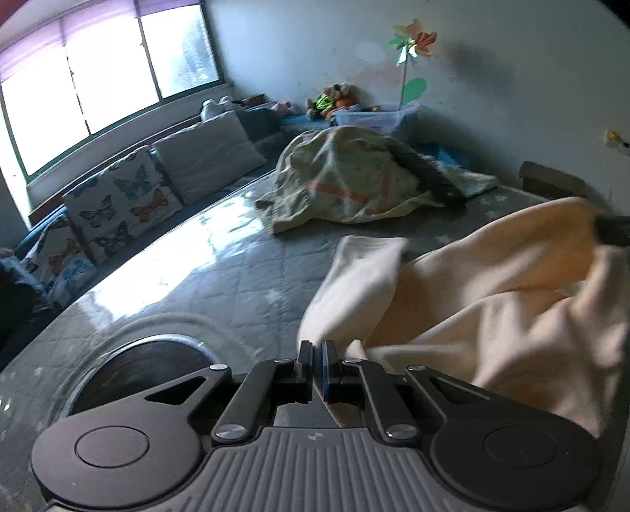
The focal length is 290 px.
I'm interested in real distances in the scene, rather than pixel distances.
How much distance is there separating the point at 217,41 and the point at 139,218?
2.074 m

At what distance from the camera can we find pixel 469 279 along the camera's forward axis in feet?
0.652

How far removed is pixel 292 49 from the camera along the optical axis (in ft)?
5.451

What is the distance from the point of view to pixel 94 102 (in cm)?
157.4

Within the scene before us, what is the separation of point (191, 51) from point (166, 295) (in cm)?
291.1

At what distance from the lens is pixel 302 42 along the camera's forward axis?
5.159ft

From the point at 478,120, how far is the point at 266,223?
1414mm

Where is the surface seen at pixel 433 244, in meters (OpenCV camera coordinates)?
(0.137, -0.039, 0.326)

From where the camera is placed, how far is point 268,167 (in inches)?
69.65

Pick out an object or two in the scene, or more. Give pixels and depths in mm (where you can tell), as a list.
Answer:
- grey mattress (221, 276): 360 mm
- cream garment (492, 299)

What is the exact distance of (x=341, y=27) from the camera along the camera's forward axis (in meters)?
1.329

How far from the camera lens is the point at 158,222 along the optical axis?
58.28 inches

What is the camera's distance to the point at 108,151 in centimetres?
175.7

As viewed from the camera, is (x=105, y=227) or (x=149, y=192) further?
(x=149, y=192)

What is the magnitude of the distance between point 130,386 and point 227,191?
1.572 m

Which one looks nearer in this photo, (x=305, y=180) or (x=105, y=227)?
(x=305, y=180)

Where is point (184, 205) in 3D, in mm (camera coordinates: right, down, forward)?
(-804, -432, 1602)

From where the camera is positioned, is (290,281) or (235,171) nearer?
(290,281)
